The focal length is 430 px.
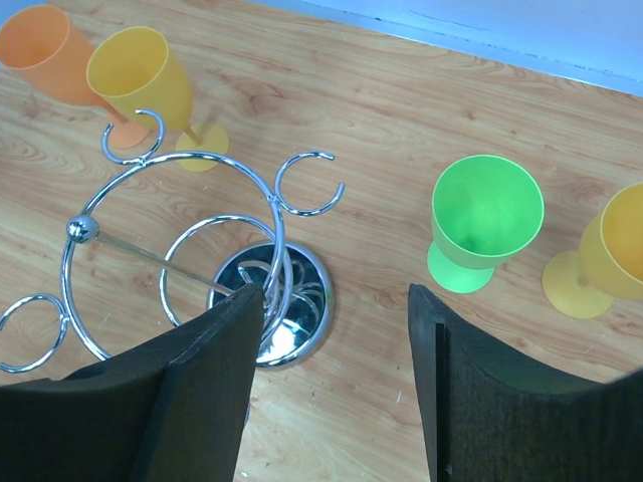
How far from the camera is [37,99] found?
2.174 feet

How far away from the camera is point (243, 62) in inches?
24.16

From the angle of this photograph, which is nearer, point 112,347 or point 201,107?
point 112,347

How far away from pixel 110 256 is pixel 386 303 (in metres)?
0.349

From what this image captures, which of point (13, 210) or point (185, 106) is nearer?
point (185, 106)

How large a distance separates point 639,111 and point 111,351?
2.242 ft

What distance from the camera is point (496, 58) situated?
545mm

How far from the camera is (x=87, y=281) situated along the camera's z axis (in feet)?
1.809

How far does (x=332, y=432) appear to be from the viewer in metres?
0.444

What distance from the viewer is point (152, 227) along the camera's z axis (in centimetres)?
55.9

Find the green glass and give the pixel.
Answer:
(485, 211)

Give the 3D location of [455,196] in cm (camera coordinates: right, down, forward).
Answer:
(11.9, -3.9, 37.4)

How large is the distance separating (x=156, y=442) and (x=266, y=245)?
0.433 metres

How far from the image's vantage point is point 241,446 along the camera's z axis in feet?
1.497

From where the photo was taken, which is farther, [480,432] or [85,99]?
[85,99]

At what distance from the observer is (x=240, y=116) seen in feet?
1.922

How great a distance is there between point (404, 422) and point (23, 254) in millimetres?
518

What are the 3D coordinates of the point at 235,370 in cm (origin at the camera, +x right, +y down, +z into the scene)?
(-2.2, 3.3, 11.4)
